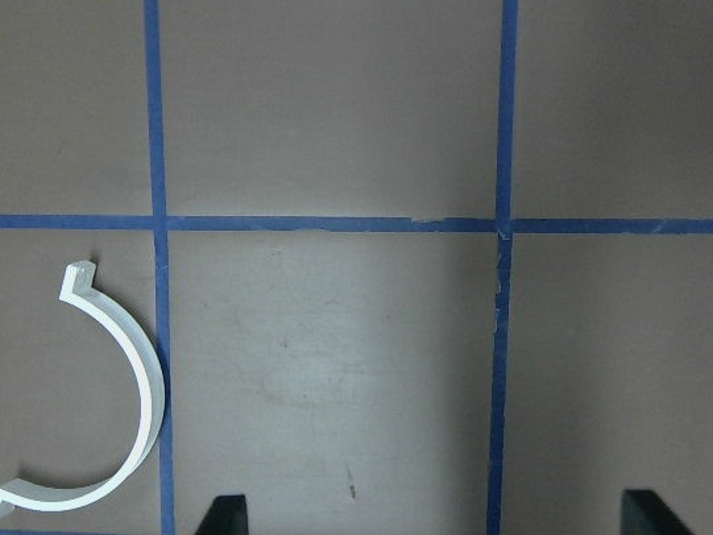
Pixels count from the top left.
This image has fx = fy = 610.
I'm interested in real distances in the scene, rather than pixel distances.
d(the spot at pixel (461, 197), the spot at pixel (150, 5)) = 0.246 metres
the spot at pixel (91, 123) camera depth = 0.434 metres
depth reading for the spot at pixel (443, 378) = 0.428 metres
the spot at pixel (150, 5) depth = 0.422 metres
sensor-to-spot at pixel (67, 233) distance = 0.443 metres
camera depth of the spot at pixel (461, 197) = 0.415 metres
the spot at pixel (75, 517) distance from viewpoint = 0.464 metres
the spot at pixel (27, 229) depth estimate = 0.446 metres
